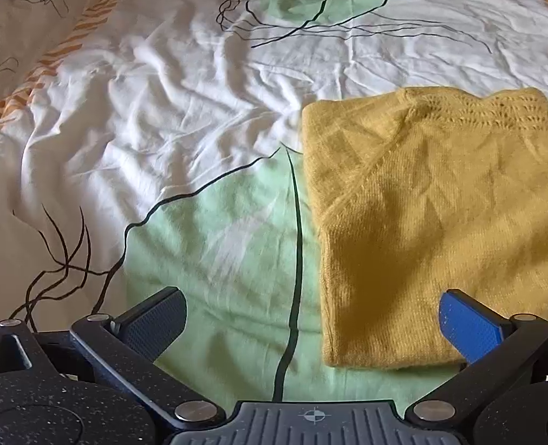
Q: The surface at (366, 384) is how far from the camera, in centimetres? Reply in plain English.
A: Roughly 19.2 cm.
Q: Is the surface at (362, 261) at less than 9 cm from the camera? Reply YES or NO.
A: NO
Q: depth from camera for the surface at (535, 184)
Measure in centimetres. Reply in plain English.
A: 22.1 cm.
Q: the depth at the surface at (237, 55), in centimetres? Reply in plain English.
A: I'd say 44.9 cm.
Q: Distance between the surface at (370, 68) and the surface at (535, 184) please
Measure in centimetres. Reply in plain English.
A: They're about 23.5 cm apart.
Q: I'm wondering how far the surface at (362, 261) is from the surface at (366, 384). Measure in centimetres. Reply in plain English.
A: Roughly 6.6 cm.
